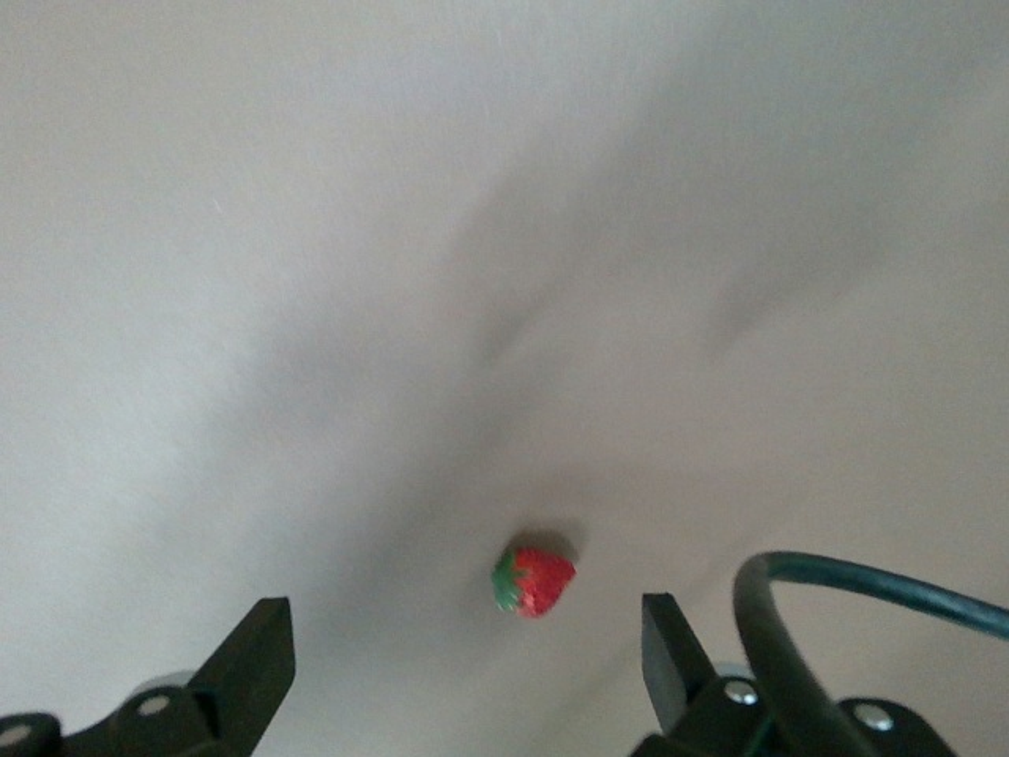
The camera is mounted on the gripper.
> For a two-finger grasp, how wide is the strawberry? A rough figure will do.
0.03 metres
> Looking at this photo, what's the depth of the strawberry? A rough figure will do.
0.28 metres
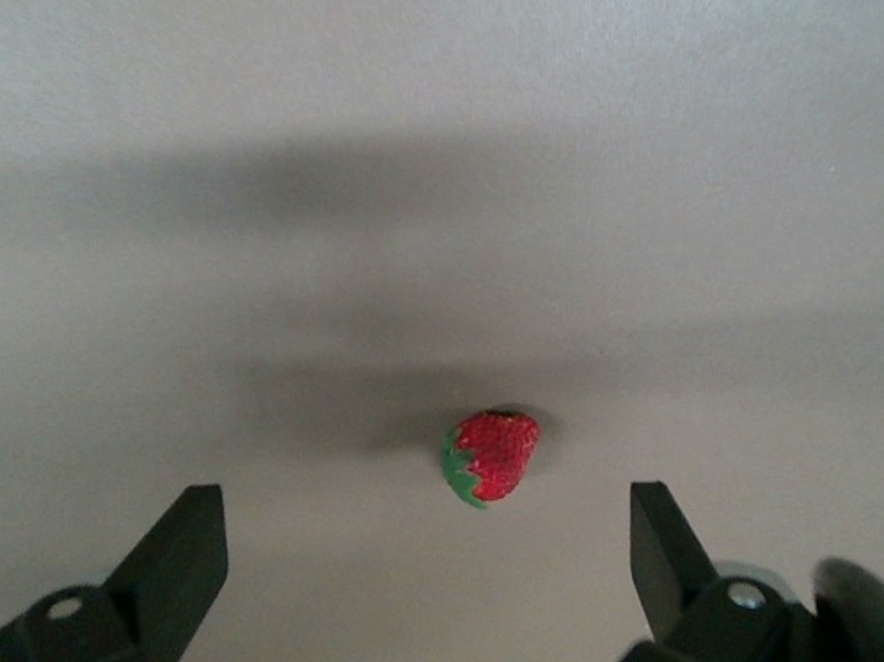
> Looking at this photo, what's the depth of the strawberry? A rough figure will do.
0.24 metres
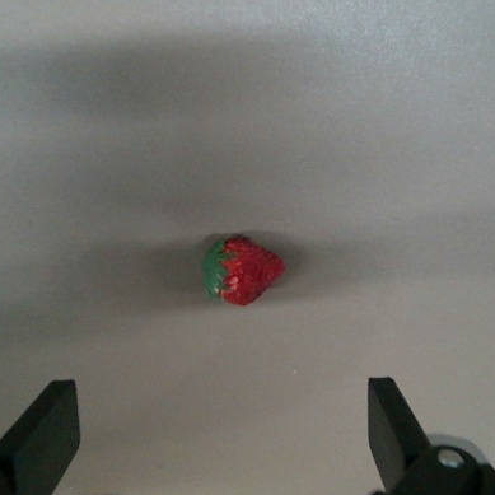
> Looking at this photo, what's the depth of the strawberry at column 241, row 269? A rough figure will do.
0.23 metres
